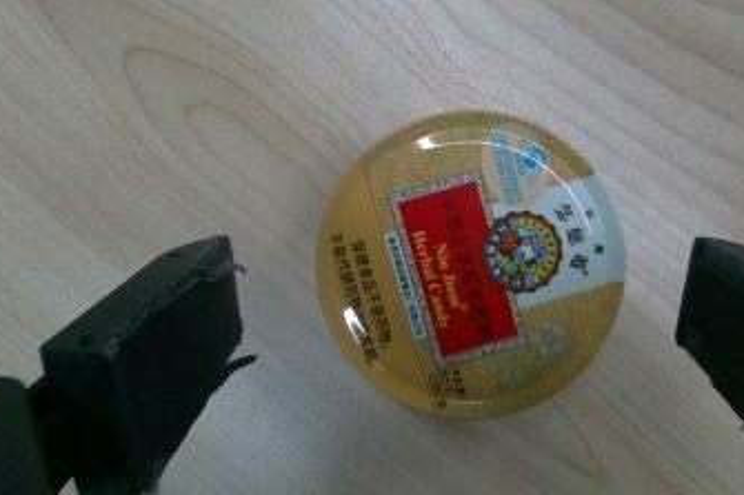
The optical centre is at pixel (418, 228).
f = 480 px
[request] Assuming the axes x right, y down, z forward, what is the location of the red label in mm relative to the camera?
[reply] (6, -2, 106)
